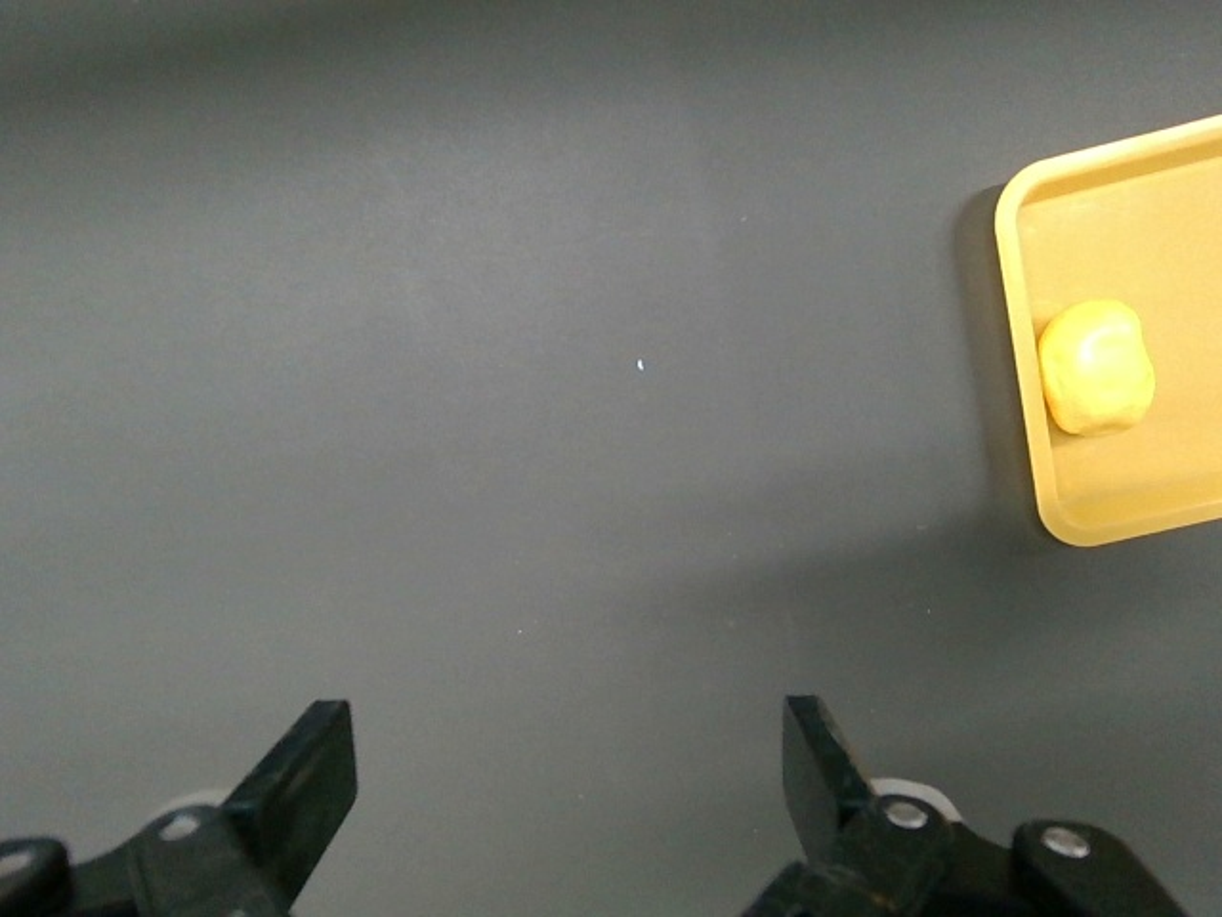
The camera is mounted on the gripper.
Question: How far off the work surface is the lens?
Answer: The camera is at 52.9 cm.

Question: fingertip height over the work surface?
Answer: The drop is 37.7 cm.

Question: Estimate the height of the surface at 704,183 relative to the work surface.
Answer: It's 0.0 cm up.

